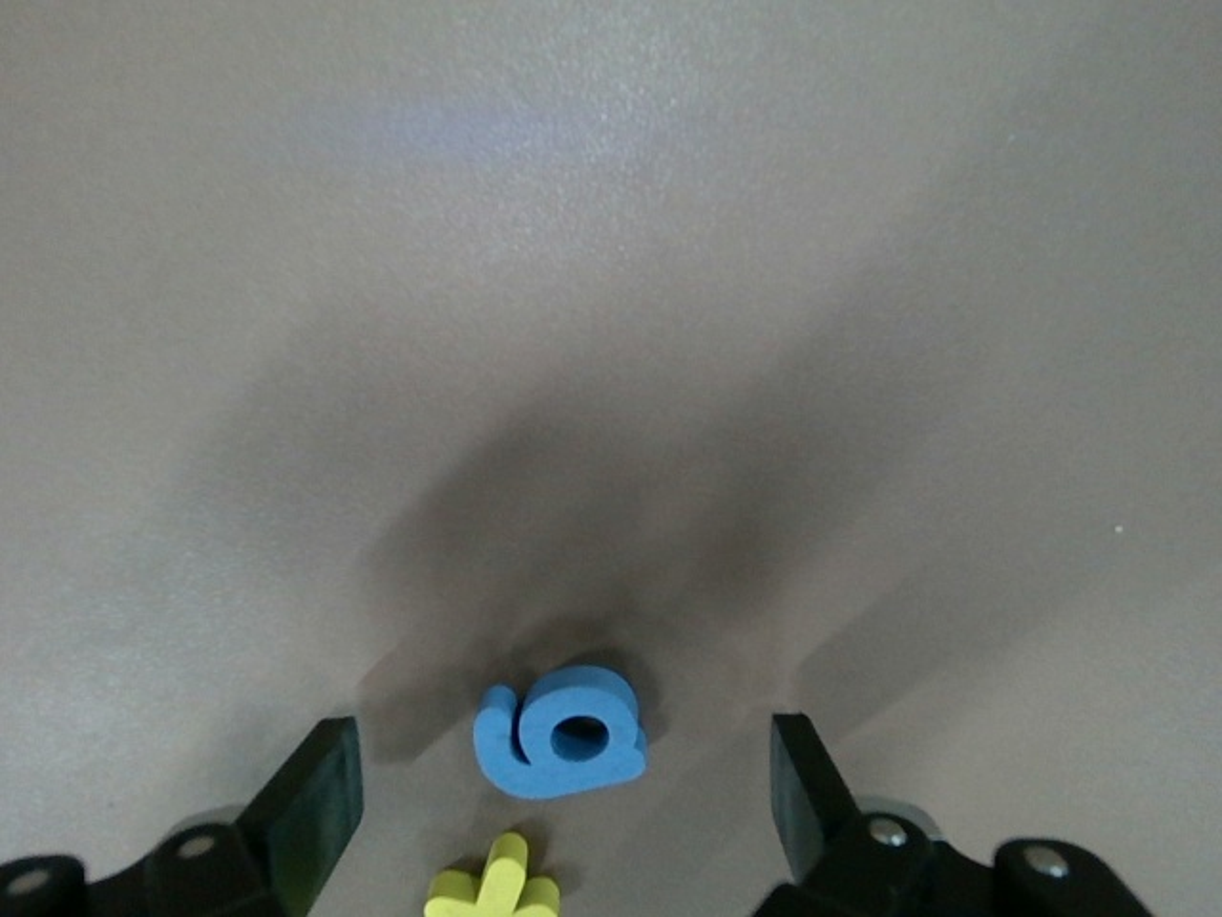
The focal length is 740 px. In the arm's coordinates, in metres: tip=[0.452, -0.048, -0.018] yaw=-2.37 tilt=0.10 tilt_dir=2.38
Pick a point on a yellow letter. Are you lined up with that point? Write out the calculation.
Yellow letter: at (493, 887)
Spot straight below the gripper: (566, 730)
Offset right in the image ≈ -0.014 m
Offset up in the image ≈ -0.026 m
Image right, in the arm's axes = (cos(yaw), sin(yaw)) = (cos(-2.37), sin(-2.37)) = (-0.717, -0.697)
Image up, in the arm's axes = (-sin(yaw), cos(yaw)) = (0.697, -0.717)
Move = offset right × image right + offset up × image up = -0.014 × (-0.717, -0.697) + (-0.026) × (0.697, -0.717) = (-0.008, 0.028) m
Target = tip + move = (0.452, -0.048) + (-0.008, 0.028) = (0.444, -0.020) m
Length of the move = √((-0.008)² + 0.028²) = 0.029 m
Lined up (within 0.02 m)? 0.029 ≥ 0.02, so no
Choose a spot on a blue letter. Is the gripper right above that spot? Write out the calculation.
Blue letter: at (564, 730)
Spot straight below the gripper: (566, 730)
Offset right in the image ≈ 0.001 m
Offset up in the image ≈ 0.008 m
Image right, in the arm's axes = (cos(yaw), sin(yaw)) = (cos(-2.37), sin(-2.37)) = (-0.717, -0.697)
Image up, in the arm's axes = (-sin(yaw), cos(yaw)) = (0.697, -0.717)
Move = offset right × image right + offset up × image up = 0.001 × (-0.717, -0.697) + 0.008 × (0.697, -0.717) = (0.005, -0.006) m
Target = tip + move = (0.452, -0.048) + (0.005, -0.006) = (0.457, -0.054) m
Length of the move = √(0.005² + (-0.006)²) = 0.008 m
Lined up (within 0.02 m)? 0.008 < 0.02, so yes
